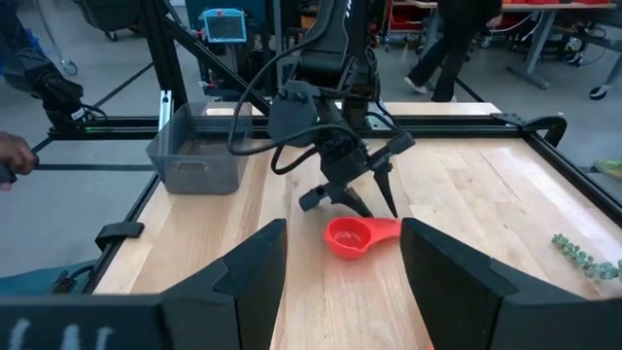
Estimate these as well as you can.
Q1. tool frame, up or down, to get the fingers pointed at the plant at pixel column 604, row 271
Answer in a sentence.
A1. In the tool frame, the vertical direction toward the plant at pixel column 604, row 271 is down.

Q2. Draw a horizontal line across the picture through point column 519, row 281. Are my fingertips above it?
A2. Yes.

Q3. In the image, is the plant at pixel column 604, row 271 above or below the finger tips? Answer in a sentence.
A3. In the image, the plant at pixel column 604, row 271 is below the finger tips.

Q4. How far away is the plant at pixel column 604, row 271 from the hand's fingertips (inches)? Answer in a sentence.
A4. The plant at pixel column 604, row 271 is located 17.6 in from the end effector's fingertips.

